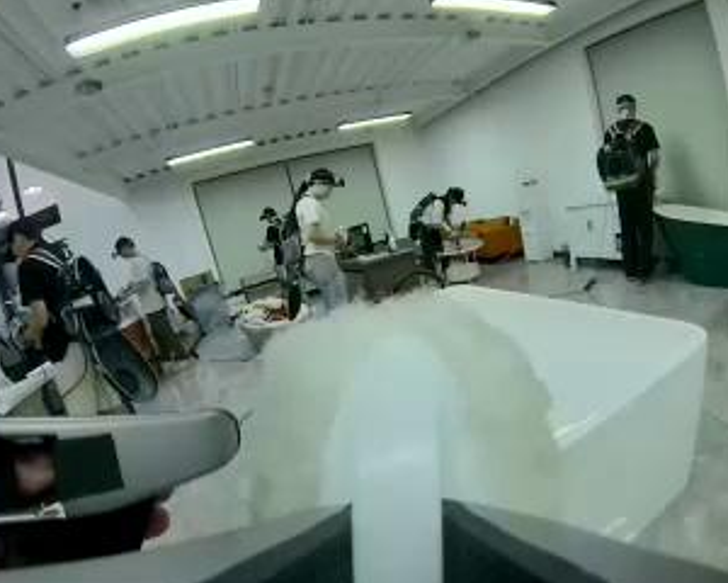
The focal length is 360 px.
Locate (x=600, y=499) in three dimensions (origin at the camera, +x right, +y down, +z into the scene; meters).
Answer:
(0.572, 0.501, 0.700)

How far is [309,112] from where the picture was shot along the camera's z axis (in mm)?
4983

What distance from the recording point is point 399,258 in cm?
296.9

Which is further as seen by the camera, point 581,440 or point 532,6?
point 532,6

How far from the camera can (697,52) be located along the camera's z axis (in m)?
2.258

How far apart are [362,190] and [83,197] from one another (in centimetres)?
461.1

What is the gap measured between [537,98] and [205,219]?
207.25 inches

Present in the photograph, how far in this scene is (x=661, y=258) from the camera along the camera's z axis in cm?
291.5

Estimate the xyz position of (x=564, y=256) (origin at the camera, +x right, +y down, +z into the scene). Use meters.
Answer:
(2.559, -0.492, 4.315)

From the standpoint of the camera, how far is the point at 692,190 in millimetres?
2729

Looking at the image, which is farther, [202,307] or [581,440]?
[202,307]

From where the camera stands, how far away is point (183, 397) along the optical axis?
3.205 m

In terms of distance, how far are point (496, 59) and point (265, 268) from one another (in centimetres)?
470.1

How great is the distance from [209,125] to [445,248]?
3.469m

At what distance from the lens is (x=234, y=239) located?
602.7cm

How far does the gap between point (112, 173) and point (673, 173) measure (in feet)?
23.940

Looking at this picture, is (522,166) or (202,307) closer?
(522,166)

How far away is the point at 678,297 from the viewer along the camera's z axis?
7.516 ft

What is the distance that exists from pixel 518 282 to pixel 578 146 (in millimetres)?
1824

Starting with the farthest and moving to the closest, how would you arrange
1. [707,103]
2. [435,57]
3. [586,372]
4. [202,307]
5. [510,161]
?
1. [202,307]
2. [510,161]
3. [435,57]
4. [707,103]
5. [586,372]

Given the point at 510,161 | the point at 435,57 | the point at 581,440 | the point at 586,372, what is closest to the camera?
the point at 581,440

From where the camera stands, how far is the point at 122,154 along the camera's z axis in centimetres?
421.8

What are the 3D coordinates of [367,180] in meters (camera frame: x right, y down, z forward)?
(0.047, -1.889, 6.196)
